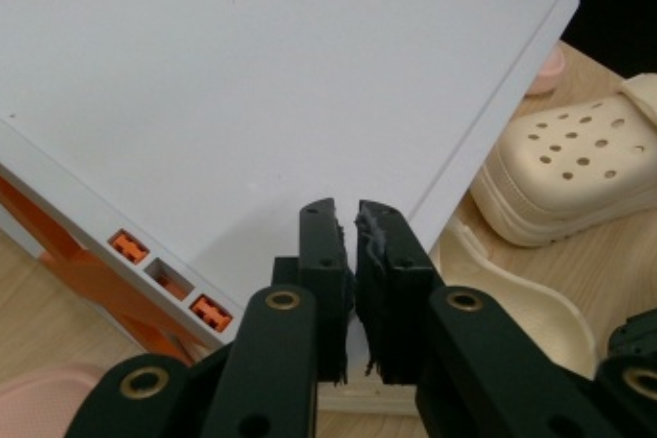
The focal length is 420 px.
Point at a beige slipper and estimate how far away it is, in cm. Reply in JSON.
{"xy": [604, 158], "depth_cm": 30.5}
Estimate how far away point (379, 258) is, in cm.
8.3
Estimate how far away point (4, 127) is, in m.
0.113
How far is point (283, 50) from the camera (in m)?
0.150
